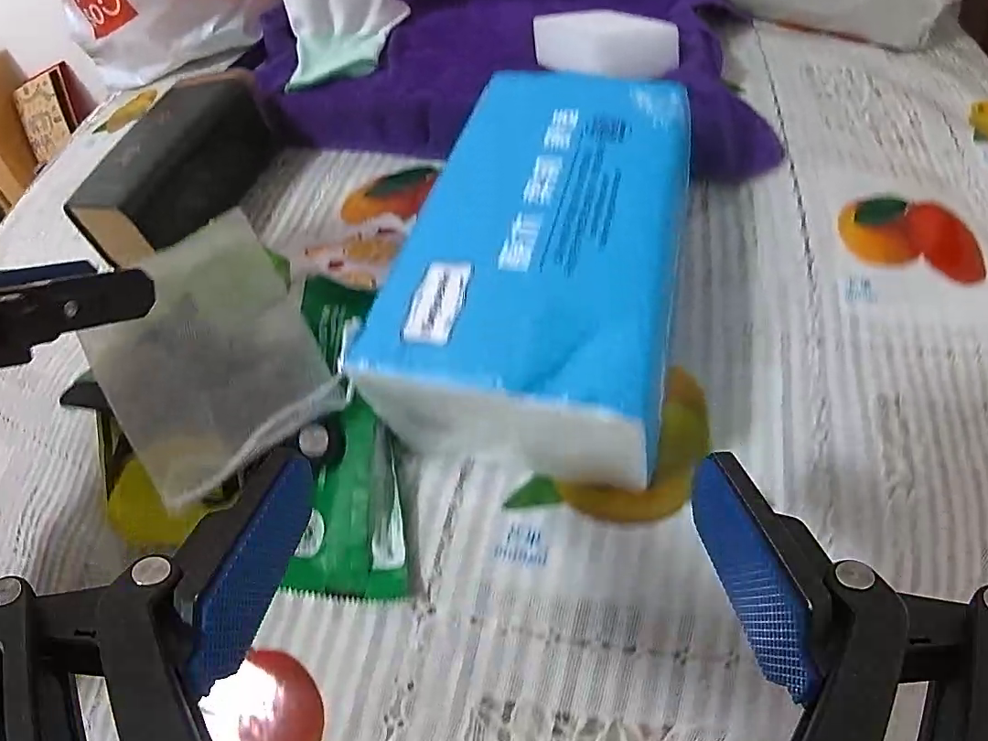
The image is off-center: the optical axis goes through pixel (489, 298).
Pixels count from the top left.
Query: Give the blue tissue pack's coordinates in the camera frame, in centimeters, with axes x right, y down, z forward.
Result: 0.3, 0.9, 14.9
